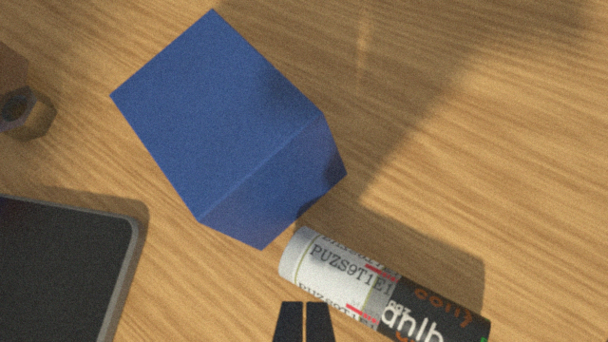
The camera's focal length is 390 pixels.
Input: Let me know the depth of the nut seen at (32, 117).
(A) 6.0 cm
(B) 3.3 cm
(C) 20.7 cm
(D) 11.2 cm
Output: C
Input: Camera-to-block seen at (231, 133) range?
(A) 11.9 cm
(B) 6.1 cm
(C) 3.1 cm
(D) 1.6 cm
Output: A
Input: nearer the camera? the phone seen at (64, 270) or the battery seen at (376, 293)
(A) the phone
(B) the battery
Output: B
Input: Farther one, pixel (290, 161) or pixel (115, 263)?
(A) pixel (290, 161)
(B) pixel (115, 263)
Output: B
